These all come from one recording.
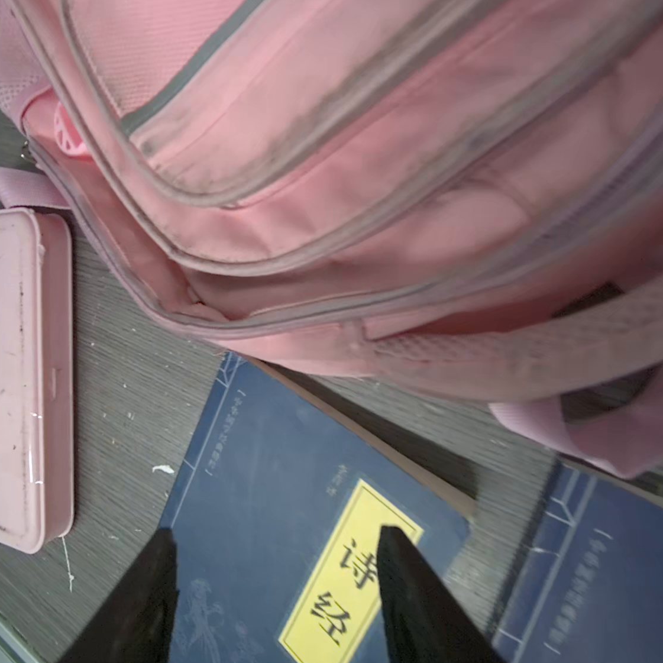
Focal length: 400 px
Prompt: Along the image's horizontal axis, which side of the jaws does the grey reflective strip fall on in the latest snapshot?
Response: Left

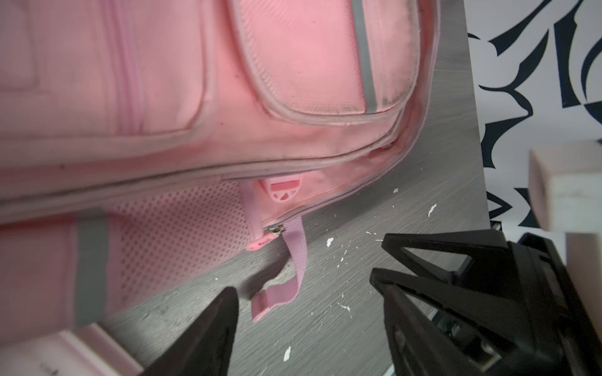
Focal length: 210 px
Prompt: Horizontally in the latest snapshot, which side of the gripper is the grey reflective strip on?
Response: Left

